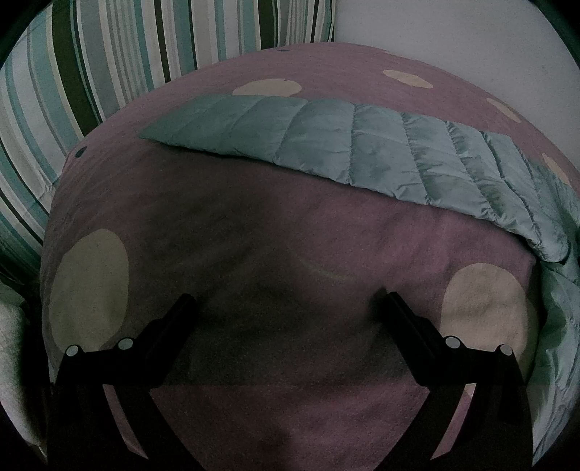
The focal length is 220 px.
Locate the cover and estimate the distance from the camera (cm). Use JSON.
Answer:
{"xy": [290, 246], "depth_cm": 11.8}

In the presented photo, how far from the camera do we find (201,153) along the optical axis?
0.568ft

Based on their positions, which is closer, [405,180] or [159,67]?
[405,180]

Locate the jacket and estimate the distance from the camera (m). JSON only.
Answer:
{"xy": [326, 144], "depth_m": 0.154}

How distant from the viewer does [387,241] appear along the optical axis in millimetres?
117

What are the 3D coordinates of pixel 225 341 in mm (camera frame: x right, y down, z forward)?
(-30, 49, 91)

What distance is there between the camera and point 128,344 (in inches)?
2.25

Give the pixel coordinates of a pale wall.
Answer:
[452, 32]

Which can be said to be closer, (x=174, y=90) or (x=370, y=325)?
(x=370, y=325)

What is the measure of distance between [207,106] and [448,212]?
0.840 feet

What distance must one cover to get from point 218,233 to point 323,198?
67 mm

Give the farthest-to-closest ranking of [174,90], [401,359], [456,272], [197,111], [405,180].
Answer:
[174,90], [197,111], [405,180], [456,272], [401,359]

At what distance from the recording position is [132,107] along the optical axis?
329 mm

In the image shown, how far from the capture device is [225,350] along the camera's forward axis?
0.292ft

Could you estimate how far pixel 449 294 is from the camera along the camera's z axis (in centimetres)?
9.8

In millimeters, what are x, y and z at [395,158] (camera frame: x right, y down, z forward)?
(78, -58, 144)

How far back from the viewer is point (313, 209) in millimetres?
132

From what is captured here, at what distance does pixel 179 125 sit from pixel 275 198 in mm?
144

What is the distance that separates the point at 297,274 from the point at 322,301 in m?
0.019

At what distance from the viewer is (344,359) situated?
8.6 centimetres
